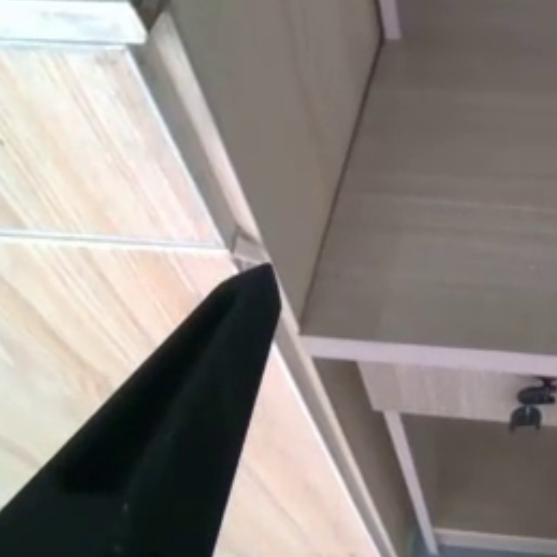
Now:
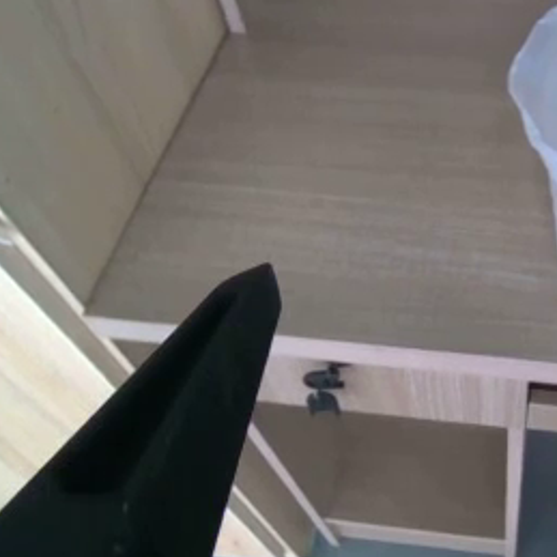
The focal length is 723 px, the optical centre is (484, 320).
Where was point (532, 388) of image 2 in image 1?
out of view
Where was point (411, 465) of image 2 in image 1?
[515, 472]
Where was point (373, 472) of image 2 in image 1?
[476, 479]
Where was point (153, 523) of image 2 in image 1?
on the gripper
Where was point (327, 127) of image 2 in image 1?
[507, 136]
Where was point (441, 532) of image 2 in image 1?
[552, 539]
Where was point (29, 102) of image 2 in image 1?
[276, 117]
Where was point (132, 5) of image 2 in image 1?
[332, 14]
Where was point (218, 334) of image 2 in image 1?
on the gripper
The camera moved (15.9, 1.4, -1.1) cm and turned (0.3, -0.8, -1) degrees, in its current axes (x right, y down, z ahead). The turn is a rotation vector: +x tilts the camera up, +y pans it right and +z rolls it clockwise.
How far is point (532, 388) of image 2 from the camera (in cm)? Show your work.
Match in image 1: out of view, so can't triangulate
Estimated depth ≈ 55.5 cm
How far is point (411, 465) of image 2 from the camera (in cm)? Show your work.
Match in image 1: (515, 472)
Lens distortion: small
With the camera's turn undone = (515, 472) rotated by (-0.3, 0.8, 1) degrees = (522, 477)
Shift in x = 522 - 411 = 111 px
Pixels from centre = 522 - 484 = 38 px
Depth = (focal length * move right - pixels from centre * move ahead) / shift = (723 * 15.9 - 38 * (-1.1)) / 111 = (11495.7 - (-41.8)) / 111 = 11537.5 / 111 = 103.9 cm
